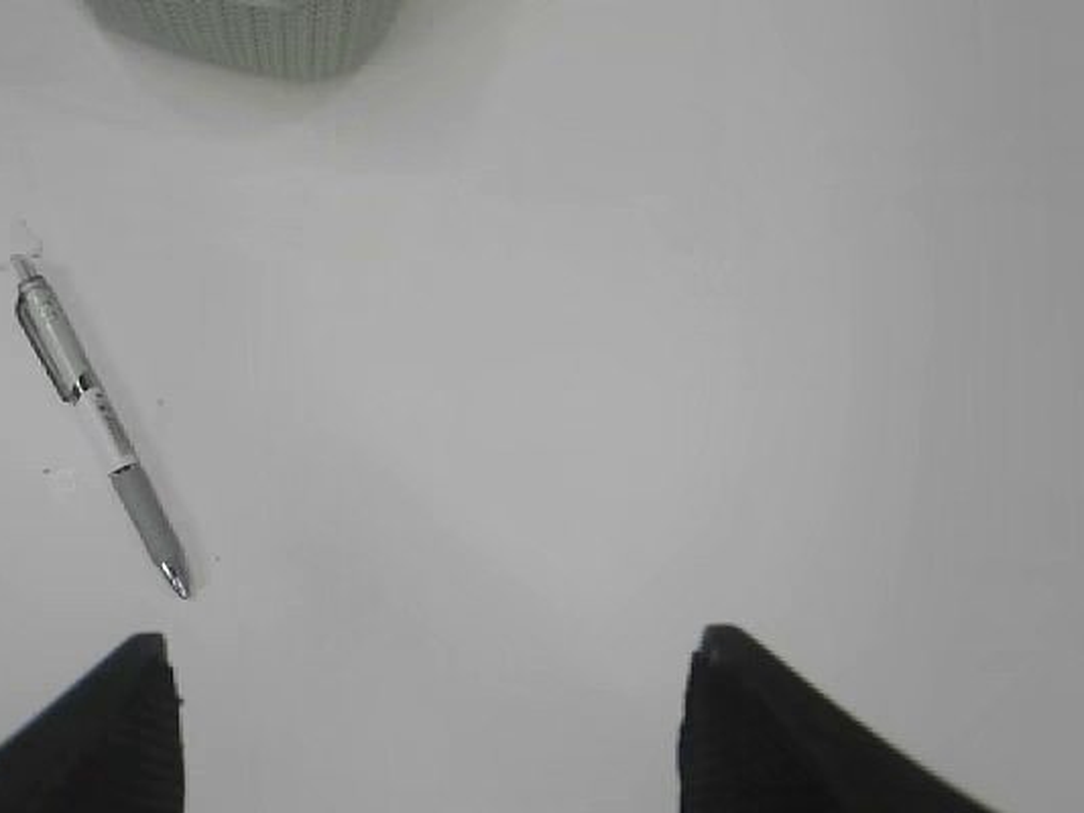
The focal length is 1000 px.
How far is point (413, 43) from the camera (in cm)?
43.1
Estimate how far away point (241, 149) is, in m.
0.42
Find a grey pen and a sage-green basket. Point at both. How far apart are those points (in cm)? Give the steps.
Grey pen: pixel (41, 316), depth ≈ 39.0 cm
Sage-green basket: pixel (291, 39), depth ≈ 37.5 cm
Gap across the image ≈ 14.2 cm
Depth gap = 39.0 - 37.5 = 1.5 cm
Total distance = √(gap across the image² + depth gap²) = √(14.2² + 1.5²) = 14.3 cm
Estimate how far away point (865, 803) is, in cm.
8.0
